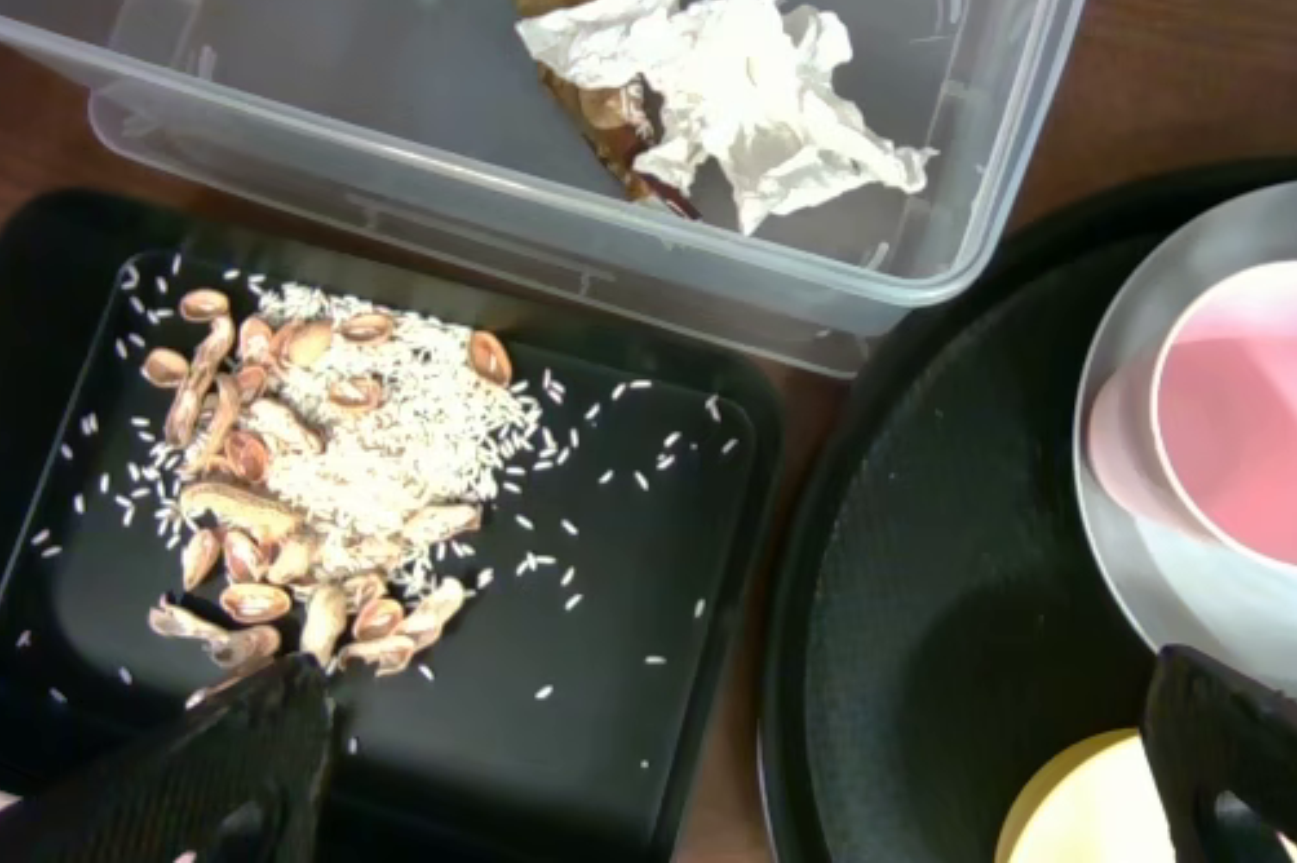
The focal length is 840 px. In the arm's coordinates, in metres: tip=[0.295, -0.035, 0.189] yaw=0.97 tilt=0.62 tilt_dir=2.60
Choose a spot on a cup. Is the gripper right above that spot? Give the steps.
Cup: at (1287, 427)
Spot straight below the gripper: (766, 596)
Offset right in the image ~ 0.159 m
Offset up in the image ~ 0.052 m
Image right, in the arm's axes = (cos(yaw), sin(yaw)) = (cos(0.97), sin(0.97)) = (0.565, 0.825)
Image up, in the arm's axes = (-sin(yaw), cos(yaw)) = (-0.825, 0.565)
Move = offset right * image right + offset up * image up = 0.159 * (0.565, 0.825) + 0.052 * (-0.825, 0.565) = (0.047, 0.161) m
Goal = tip + move = (0.295, -0.035) + (0.047, 0.161) = (0.342, 0.126) m
Distance to move = sqrt(0.047**2 + 0.161**2) = 0.168 m
Lined up (within 0.02 m)? 0.168 >= 0.02, so no
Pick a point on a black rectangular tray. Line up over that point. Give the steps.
Black rectangular tray: at (494, 773)
Spot straight below the gripper: (766, 596)
Offset right in the image ~ -0.090 m
Offset up in the image ~ -0.061 m
Image right, in the arm's axes = (cos(yaw), sin(yaw)) = (cos(0.97), sin(0.97)) = (0.565, 0.825)
Image up, in the arm's axes = (-sin(yaw), cos(yaw)) = (-0.825, 0.565)
Move = offset right * image right + offset up * image up = -0.090 * (0.565, 0.825) + (-0.061) * (-0.825, 0.565) = (-0.001, -0.109) m
Goal = tip + move = (0.295, -0.035) + (-0.001, -0.109) = (0.294, -0.144) m
Distance to move = sqrt((-0.001)**2 + (-0.109)**2) = 0.109 m
Lined up before moving (within 0.02 m)? 0.109 >= 0.02, so no
